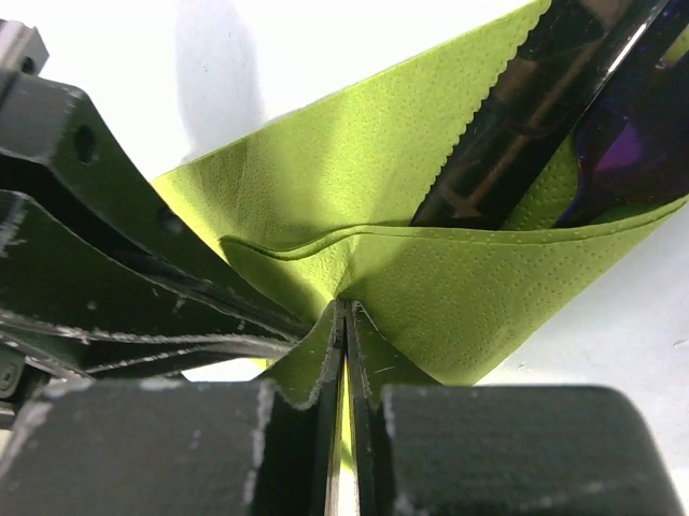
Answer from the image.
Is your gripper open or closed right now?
Your gripper is closed, with its fingertips pinching some of the material.
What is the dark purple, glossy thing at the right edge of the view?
It looks like a piece of translucent plastic cutlery, though only part of it is showing.
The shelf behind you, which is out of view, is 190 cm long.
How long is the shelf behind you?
The shelf behind you is 190 cm long.
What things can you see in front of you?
You can see your black gripper, a yellow-green fabric-like pouch or folded napkin, a dark glossy item with a serrated edge, a dark purple glossy item and a white surface.
Checking alignment with the spot at (452, 291): does the arm go left or right?
right
